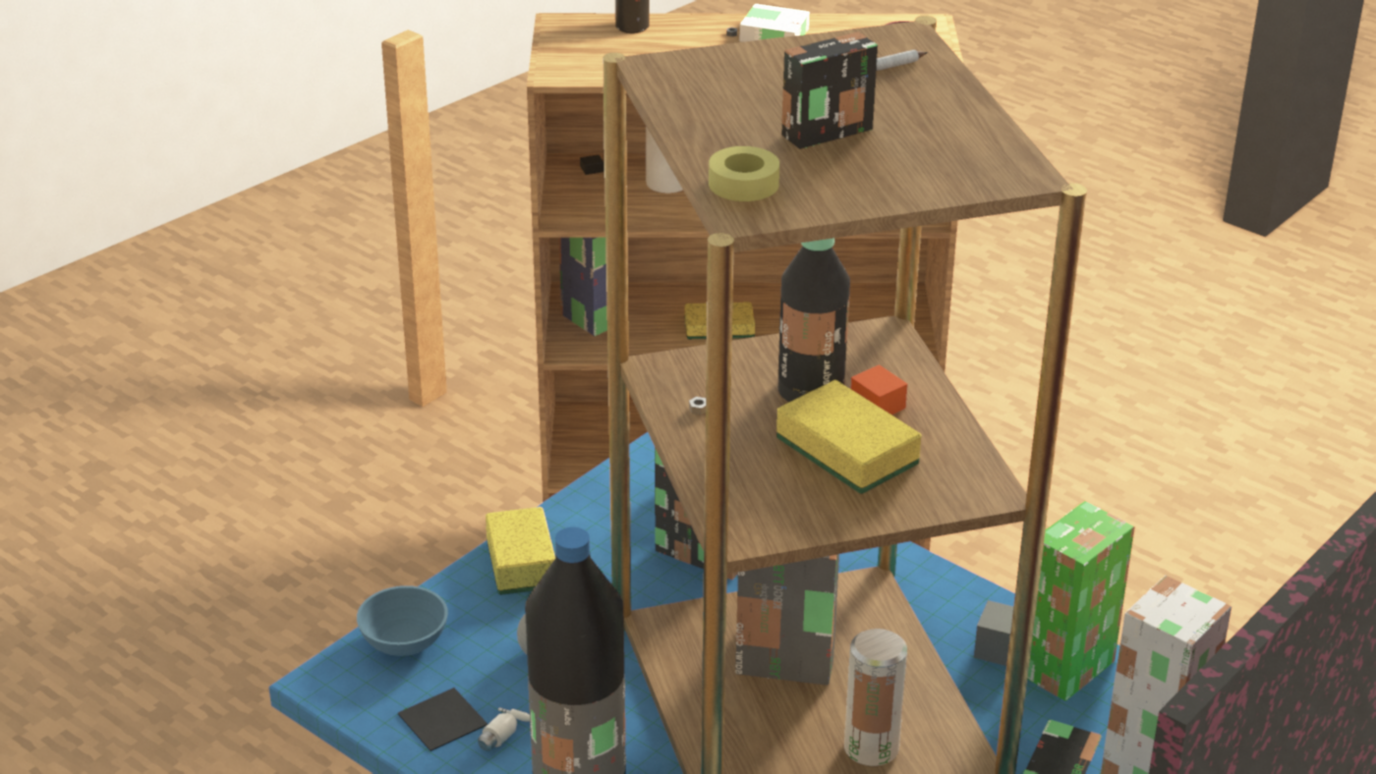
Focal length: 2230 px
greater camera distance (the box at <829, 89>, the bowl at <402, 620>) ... The bowl
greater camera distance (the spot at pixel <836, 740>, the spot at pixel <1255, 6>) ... The spot at pixel <1255, 6>
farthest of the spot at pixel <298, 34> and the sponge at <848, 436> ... The spot at pixel <298, 34>
